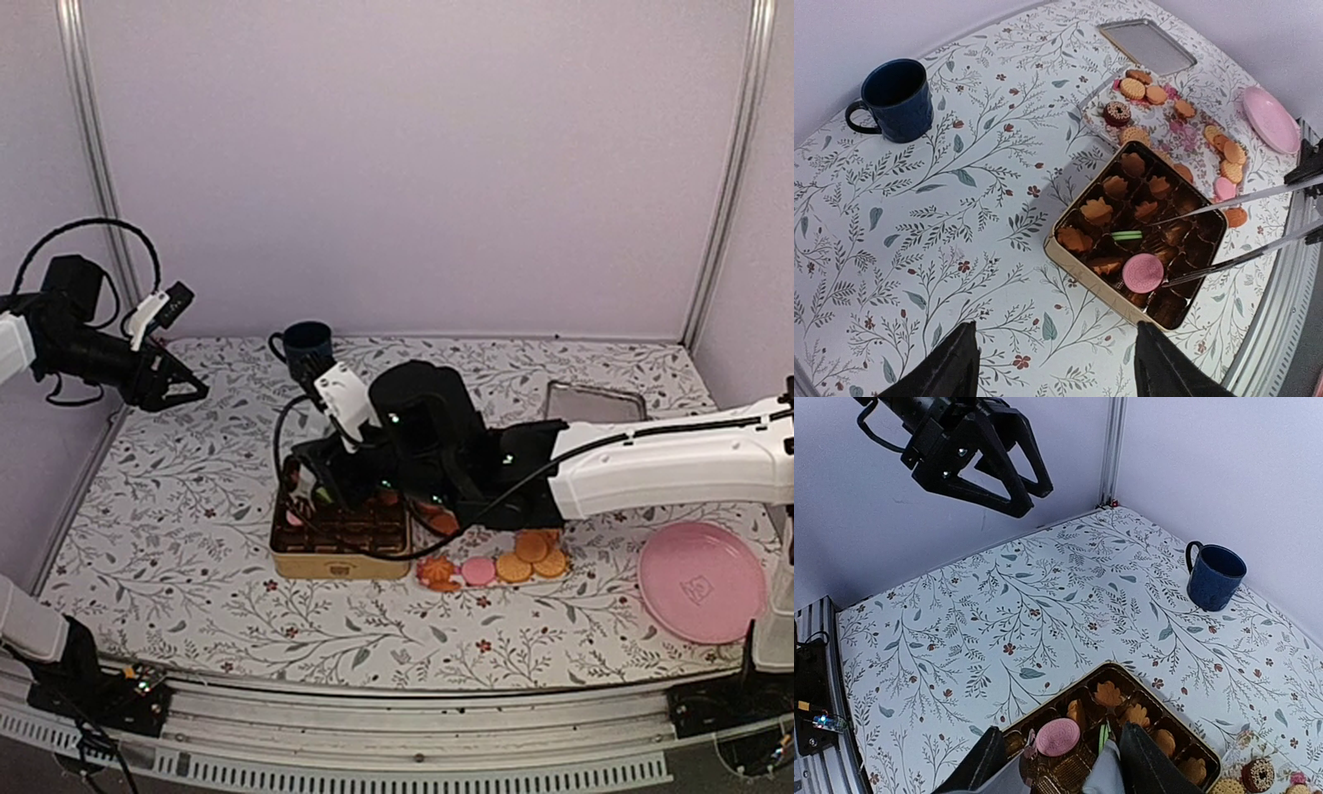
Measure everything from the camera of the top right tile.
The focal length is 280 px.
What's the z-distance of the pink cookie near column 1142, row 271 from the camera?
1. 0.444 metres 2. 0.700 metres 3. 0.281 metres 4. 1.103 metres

3

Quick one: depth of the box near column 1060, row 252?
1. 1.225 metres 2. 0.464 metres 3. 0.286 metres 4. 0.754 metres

3

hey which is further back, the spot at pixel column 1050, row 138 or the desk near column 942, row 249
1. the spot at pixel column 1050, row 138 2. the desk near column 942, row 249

1

